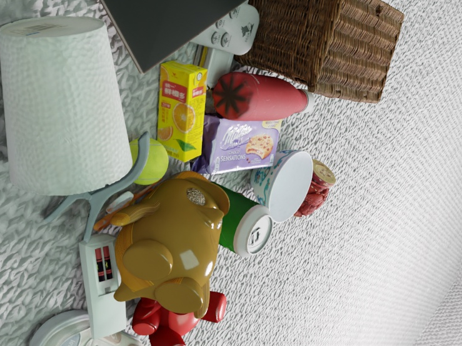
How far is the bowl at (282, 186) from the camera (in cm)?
109.2
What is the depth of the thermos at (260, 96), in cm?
93.4
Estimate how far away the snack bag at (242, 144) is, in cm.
95.4
